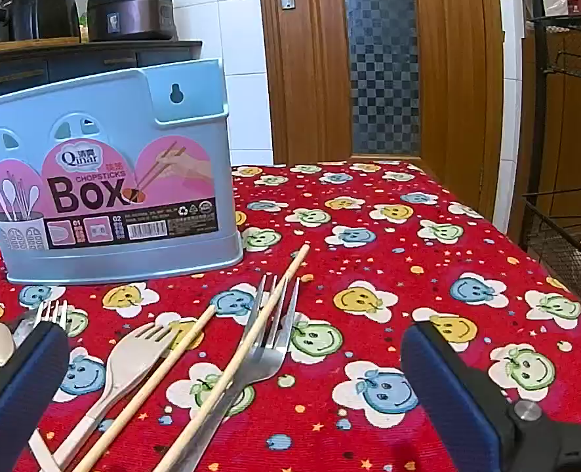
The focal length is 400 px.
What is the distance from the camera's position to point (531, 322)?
0.634ft

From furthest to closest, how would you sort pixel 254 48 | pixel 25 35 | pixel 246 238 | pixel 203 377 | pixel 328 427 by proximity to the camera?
pixel 254 48 → pixel 25 35 → pixel 246 238 → pixel 203 377 → pixel 328 427

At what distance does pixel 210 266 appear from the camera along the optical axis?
0.281 meters

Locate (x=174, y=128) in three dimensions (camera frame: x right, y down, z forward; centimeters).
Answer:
(-7.1, -6.6, 23.5)

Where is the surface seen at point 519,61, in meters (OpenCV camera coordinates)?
(0.827, -0.582, 1.148)

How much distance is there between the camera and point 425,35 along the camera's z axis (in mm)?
1225

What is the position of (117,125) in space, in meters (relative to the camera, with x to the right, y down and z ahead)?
(-0.105, -0.068, 0.225)

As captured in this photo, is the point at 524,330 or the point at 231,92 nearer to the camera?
the point at 524,330

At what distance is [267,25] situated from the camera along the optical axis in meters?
1.312

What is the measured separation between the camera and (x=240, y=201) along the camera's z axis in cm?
40.3

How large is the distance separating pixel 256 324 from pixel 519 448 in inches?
5.80

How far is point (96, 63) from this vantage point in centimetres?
89.4

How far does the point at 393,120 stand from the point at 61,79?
3.592 feet

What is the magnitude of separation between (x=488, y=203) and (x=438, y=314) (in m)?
1.386

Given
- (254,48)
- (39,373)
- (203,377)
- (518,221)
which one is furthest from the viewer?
(254,48)

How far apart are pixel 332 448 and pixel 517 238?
1334 millimetres

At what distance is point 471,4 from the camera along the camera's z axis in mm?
1136

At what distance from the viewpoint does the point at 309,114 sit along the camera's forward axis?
142.8 centimetres

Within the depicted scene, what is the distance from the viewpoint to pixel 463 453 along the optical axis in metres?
0.075

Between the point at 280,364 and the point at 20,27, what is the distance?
45.97 inches

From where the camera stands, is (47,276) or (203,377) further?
(47,276)

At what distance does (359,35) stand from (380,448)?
55.02 inches

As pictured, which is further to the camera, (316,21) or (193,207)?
(316,21)
